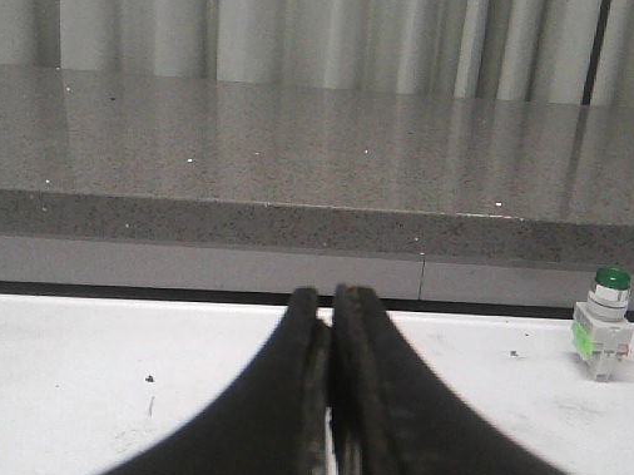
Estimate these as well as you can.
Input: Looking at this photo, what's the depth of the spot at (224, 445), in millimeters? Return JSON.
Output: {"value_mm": 67}
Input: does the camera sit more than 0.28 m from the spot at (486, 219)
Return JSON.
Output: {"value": true}
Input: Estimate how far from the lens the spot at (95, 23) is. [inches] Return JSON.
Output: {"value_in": 41.6}
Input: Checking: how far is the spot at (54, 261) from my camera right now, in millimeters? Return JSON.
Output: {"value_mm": 544}
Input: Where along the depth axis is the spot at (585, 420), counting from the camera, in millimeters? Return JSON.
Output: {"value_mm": 430}
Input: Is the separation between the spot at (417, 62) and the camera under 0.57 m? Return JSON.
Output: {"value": false}
